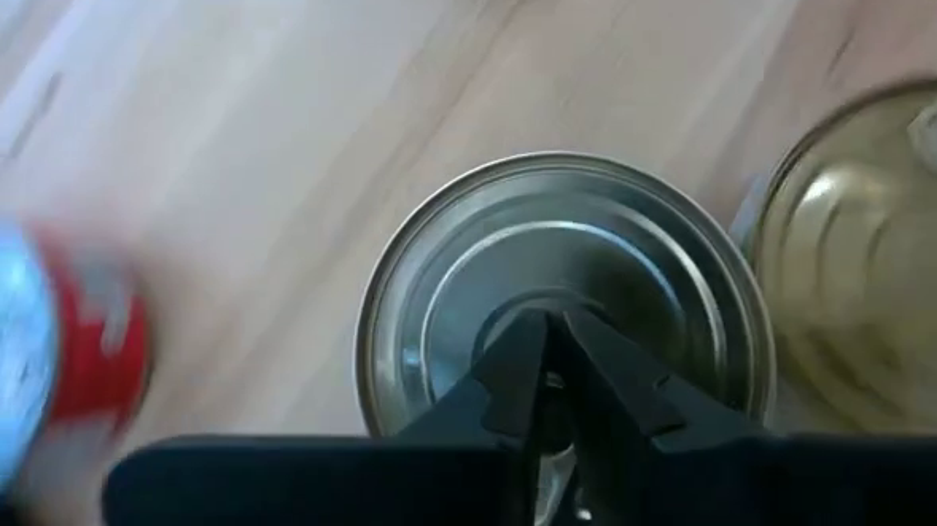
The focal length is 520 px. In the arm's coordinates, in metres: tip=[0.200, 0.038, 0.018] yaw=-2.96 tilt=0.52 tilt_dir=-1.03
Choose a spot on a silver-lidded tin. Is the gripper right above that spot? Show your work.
Silver-lidded tin: at (557, 294)
Spot straight below the gripper: (573, 330)
Offset right in the picture ≈ -0.002 m
Offset up in the picture ≈ 0.008 m
Picture right, in the arm's axes = (cos(yaw), sin(yaw)) = (cos(-2.96), sin(-2.96)) = (-0.984, -0.181)
Picture up, in the arm's axes = (-sin(yaw), cos(yaw)) = (0.181, -0.984)
Move = offset right * picture right + offset up * picture up = -0.002 * (-0.984, -0.181) + 0.008 * (0.181, -0.984) = (0.003, -0.008) m
Target = tip + move = (0.200, 0.038) + (0.003, -0.008) = (0.203, 0.030) m
Distance to move = sqrt(0.003^2 + (-0.008)^2) = 0.009 m
Lined up (within 0.02 m)? 0.009 < 0.02, so yes
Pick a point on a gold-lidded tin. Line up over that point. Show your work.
Gold-lidded tin: at (907, 256)
Spot straight below the gripper: (573, 330)
Offset right in the picture ≈ 0.083 m
Offset up in the picture ≈ 0.017 m
Picture right, in the arm's axes = (cos(yaw), sin(yaw)) = (cos(-2.96), sin(-2.96)) = (-0.984, -0.181)
Picture up, in the arm's axes = (-sin(yaw), cos(yaw)) = (0.181, -0.984)
Move = offset right * picture right + offset up * picture up = 0.083 * (-0.984, -0.181) + 0.017 * (0.181, -0.984) = (-0.079, -0.032) m
Target = tip + move = (0.200, 0.038) + (-0.079, -0.032) = (0.121, 0.006) m
Distance to move = sqrt((-0.079)^2 + (-0.032)^2) = 0.085 m
Lined up to begin with (within 0.02 m)? 0.085 >= 0.02, so no
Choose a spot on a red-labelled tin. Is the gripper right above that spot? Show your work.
Red-labelled tin: at (64, 353)
Spot straight below the gripper: (573, 330)
Offset right in the picture ≈ -0.139 m
Offset up in the picture ≈ -0.006 m
Picture right, in the arm's axes = (cos(yaw), sin(yaw)) = (cos(-2.96), sin(-2.96)) = (-0.984, -0.181)
Picture up, in the arm's axes = (-sin(yaw), cos(yaw)) = (0.181, -0.984)
Move = offset right * picture right + offset up * picture up = -0.139 * (-0.984, -0.181) + (-0.006) * (0.181, -0.984) = (0.136, 0.031) m
Target = tip + move = (0.200, 0.038) + (0.136, 0.031) = (0.336, 0.069) m
Distance to move = sqrt(0.136^2 + 0.031^2) = 0.139 m
Lined up (within 0.02 m)? 0.139 >= 0.02, so no
